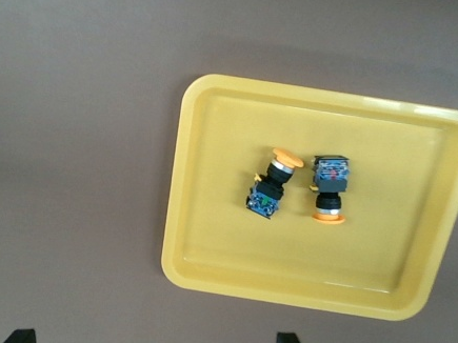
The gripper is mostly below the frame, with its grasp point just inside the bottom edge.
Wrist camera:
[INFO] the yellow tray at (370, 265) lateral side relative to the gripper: right
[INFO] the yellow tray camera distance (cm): 52.0
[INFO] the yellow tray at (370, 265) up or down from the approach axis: down
